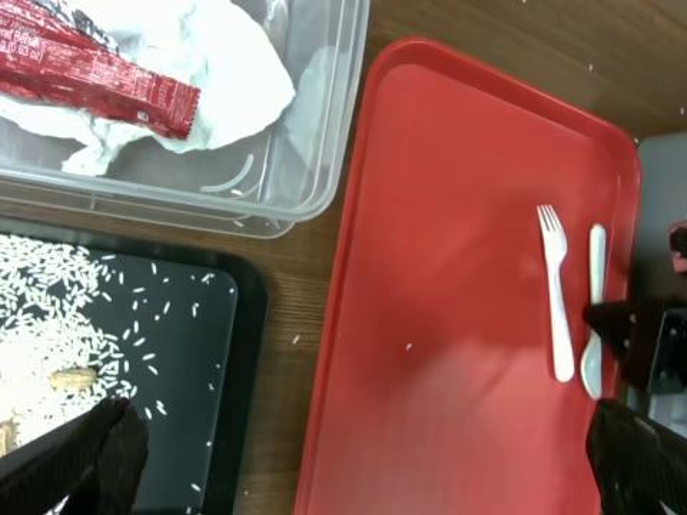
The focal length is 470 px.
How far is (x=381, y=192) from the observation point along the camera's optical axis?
335 millimetres

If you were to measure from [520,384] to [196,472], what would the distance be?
0.262 m

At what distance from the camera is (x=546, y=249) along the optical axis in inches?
15.64

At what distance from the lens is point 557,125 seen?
1.321 feet

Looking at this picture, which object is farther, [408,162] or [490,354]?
[490,354]

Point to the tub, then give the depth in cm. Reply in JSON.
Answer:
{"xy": [324, 129], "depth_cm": 21.3}

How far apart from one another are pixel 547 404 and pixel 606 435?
35.5cm

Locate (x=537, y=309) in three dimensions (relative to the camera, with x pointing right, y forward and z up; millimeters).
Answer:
(169, 395, -45)

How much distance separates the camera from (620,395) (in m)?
0.430

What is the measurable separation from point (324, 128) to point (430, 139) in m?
0.159

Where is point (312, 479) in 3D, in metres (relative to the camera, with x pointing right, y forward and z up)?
(-0.021, 0.315, -0.151)

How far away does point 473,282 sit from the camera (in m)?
0.367

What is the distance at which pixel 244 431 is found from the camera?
0.970 feet

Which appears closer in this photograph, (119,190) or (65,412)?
(119,190)

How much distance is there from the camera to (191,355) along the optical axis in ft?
0.934

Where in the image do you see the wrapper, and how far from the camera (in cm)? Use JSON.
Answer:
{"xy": [52, 65], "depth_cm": 21.8}

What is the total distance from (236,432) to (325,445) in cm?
6.3

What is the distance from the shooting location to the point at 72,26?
22.1cm

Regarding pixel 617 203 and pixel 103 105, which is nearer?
pixel 103 105

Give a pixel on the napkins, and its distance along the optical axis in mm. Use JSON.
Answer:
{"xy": [231, 72], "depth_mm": 273}
